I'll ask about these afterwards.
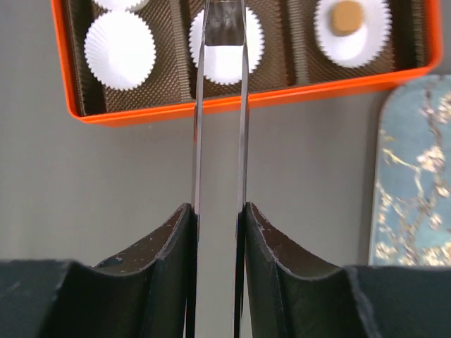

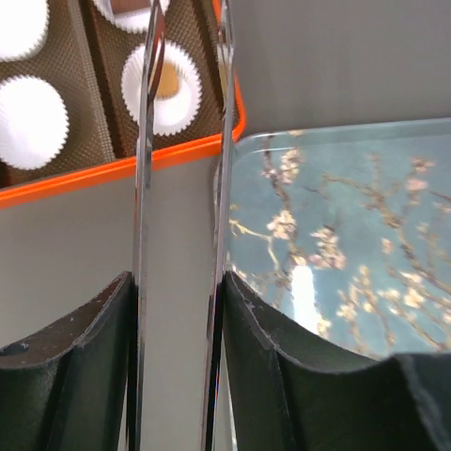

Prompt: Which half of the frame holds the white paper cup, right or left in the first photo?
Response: left

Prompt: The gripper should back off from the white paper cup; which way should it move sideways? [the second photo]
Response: right

